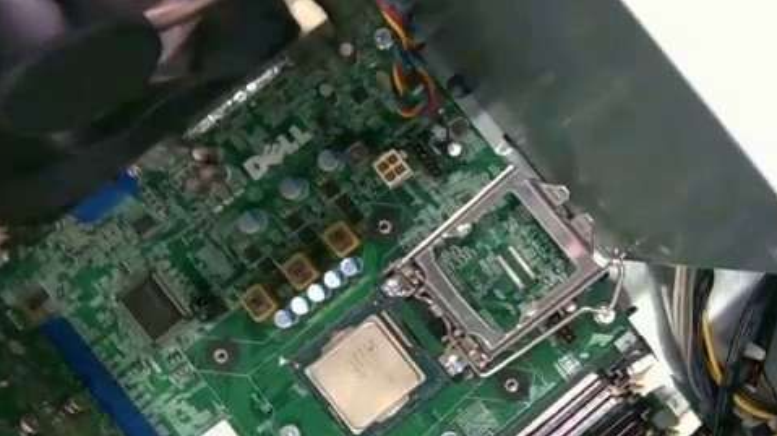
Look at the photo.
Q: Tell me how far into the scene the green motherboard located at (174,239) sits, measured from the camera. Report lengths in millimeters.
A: ~234 mm
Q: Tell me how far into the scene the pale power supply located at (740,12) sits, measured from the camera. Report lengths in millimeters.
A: ~103 mm
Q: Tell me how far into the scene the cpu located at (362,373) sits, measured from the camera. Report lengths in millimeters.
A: ~231 mm
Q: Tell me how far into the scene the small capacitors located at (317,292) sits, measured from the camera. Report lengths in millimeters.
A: ~228 mm
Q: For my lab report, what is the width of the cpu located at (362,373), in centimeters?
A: ~3 cm
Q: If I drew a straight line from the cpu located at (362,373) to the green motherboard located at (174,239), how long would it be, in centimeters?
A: ~8 cm
